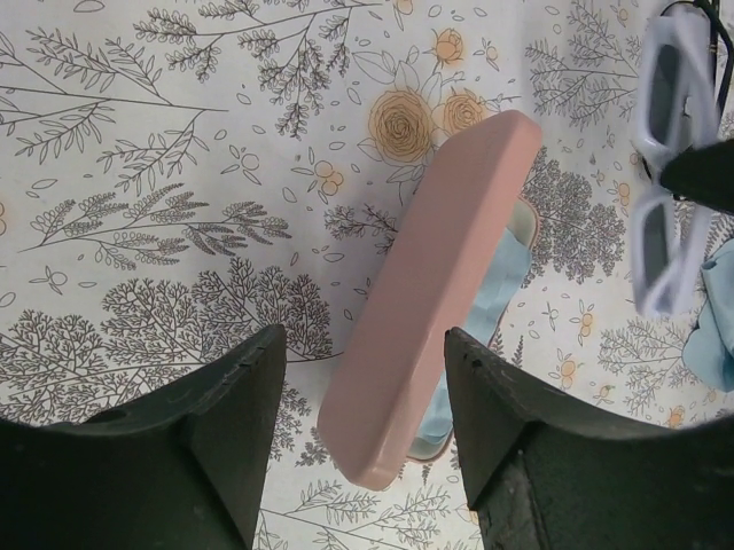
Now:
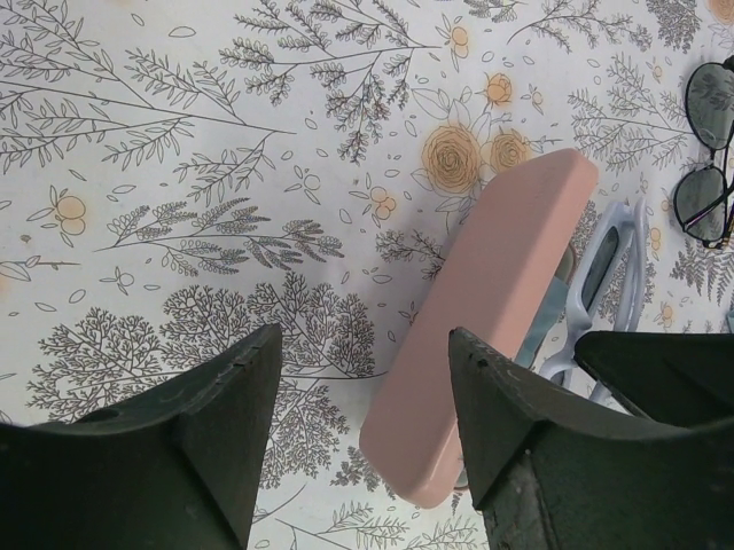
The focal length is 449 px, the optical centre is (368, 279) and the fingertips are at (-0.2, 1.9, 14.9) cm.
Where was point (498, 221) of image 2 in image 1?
[443, 191]
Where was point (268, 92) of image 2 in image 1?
[193, 67]
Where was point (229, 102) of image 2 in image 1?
[151, 81]
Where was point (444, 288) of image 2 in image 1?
[396, 262]
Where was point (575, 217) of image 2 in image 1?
[518, 182]
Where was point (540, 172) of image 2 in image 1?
[484, 136]
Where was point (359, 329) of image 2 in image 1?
[313, 310]
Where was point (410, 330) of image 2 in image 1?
[365, 308]
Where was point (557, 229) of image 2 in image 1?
[499, 198]
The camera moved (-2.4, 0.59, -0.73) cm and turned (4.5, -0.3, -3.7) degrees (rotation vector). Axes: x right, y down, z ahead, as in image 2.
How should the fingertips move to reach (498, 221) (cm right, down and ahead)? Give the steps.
In image 1: (443, 191)
Lens distortion: small
With the camera's turn undone = (443, 191) rotated by (-4.5, 0.3, 3.7) degrees = (449, 232)
Shift in x = 449 - 498 = -49 px
Pixels from centre = 449 - 368 = 81 px
Depth = (focal length * move right - pixels from centre * move ahead) / shift = (449 * (-2.4) - 81 * (-0.73)) / (-49) = (-1077.6 - (-59.13)) / (-49) = -1018.47 / (-49) = 20.8 cm
Right of the camera = (x - centre x) * depth / focal length = (498 - 368) * 20.8 / 449 = 6.0 cm
Down from the camera = (y - centre y) * depth / focal length = (221 - 279) * 20.8 / 449 = -2.7 cm
From the fingertips = (right, down, depth) - fingertips = (6.0, -2.7, 20.8) - (-0.2, 1.9, 14.9) = (6.2, -4.6, 5.9) cm
Between the fingers? no
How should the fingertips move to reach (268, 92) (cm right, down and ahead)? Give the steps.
In image 1: (193, 67)
Lens distortion: small
With the camera's turn undone = (193, 67) rotated by (-4.5, 0.3, 3.7) degrees = (214, 99)
Shift in x = 214 - 268 = -54 px
Pixels from centre = 214 - 368 = -154 px
Depth = (focal length * move right - pixels from centre * move ahead) / shift = (449 * (-2.4) - (-154) * (-0.73)) / (-54) = (-1077.6 - 112.42) / (-54) = -1190.02 / (-54) = 22.0 cm
Right of the camera = (x - centre x) * depth / focal length = (268 - 368) * 22.0 / 449 = -4.9 cm
Down from the camera = (y - centre y) * depth / focal length = (92 - 279) * 22.0 / 449 = -9.2 cm
From the fingertips = (right, down, depth) - fingertips = (-4.9, -9.2, 22.0) - (-0.2, 1.9, 14.9) = (-4.7, -11.1, 7.1) cm
Between the fingers? no
